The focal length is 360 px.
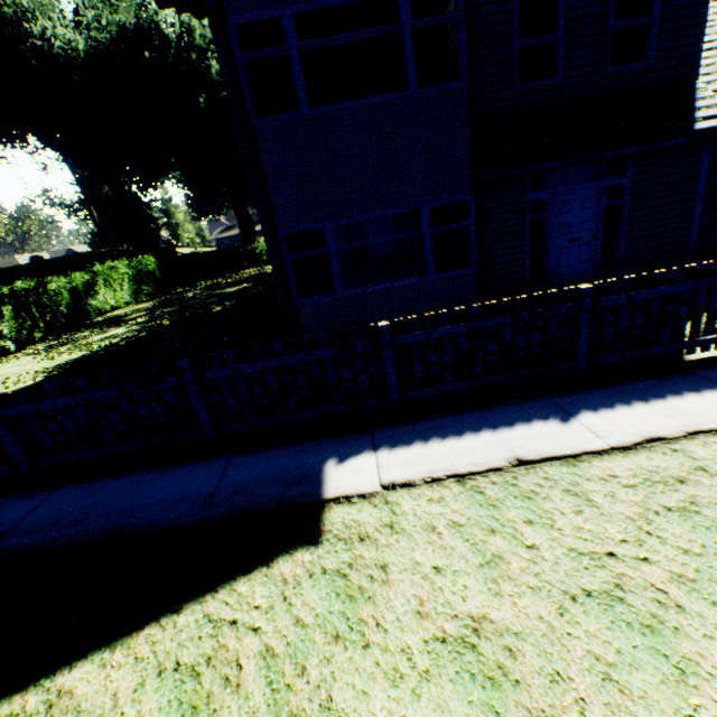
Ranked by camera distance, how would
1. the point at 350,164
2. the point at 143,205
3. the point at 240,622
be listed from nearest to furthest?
the point at 240,622 → the point at 350,164 → the point at 143,205

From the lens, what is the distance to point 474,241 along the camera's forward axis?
777cm

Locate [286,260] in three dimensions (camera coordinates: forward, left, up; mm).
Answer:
(7676, 1547, 2099)

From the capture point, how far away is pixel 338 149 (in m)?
7.00

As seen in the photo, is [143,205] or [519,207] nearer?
[519,207]

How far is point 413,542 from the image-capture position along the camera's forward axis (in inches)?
112

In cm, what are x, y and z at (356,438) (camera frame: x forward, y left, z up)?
(434, 2, -97)

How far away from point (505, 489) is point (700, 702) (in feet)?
5.18

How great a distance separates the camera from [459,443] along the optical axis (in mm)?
3920

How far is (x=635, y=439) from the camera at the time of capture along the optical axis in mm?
3498

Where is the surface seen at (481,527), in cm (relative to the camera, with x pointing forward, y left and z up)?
(288, -98, -135)

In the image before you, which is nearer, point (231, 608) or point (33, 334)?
point (231, 608)

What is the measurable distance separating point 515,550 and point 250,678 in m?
1.94

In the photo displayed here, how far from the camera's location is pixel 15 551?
11.7 ft

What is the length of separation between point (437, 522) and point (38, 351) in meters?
16.0

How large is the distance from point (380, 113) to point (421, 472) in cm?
665

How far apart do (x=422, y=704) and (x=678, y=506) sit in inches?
93.1

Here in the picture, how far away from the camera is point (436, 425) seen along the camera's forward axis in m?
4.31

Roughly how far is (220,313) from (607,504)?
44.4 ft

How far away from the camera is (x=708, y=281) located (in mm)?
4453

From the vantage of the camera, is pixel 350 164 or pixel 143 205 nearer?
pixel 350 164

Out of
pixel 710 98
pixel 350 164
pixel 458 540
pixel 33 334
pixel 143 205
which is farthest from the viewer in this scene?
pixel 143 205

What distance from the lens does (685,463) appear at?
312 centimetres
